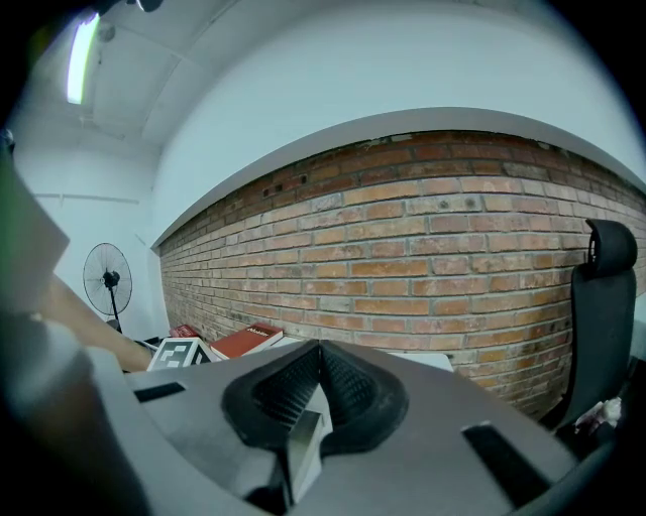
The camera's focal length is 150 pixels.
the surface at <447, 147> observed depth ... 12.6 inches.
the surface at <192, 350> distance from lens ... 5.6 inches.
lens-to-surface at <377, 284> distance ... 17.1 inches.
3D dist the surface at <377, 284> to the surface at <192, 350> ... 17.4 inches.
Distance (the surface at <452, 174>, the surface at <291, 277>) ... 24.6 inches.
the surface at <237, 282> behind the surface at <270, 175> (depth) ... 4.1 inches.
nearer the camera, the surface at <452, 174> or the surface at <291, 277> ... The surface at <452, 174>.
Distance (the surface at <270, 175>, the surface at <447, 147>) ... 26.0 inches.
